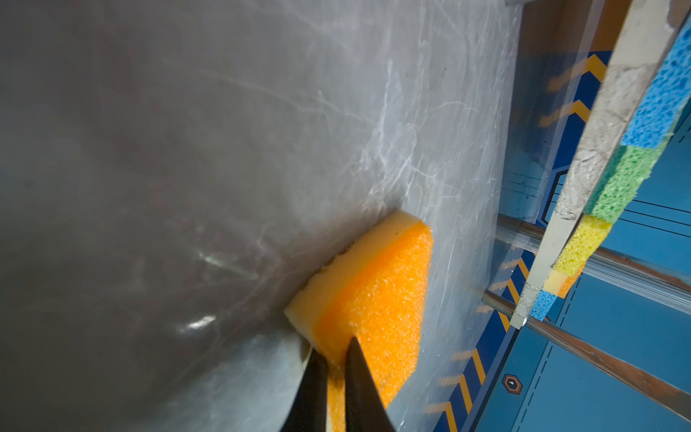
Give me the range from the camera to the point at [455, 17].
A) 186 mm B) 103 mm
B
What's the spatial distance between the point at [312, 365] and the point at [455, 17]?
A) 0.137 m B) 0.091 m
A
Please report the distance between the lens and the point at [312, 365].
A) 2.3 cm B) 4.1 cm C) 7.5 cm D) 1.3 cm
C
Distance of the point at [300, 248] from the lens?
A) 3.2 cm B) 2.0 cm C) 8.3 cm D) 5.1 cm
C
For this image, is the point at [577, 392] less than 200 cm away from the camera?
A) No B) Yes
B
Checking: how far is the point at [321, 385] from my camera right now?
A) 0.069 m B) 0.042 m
A
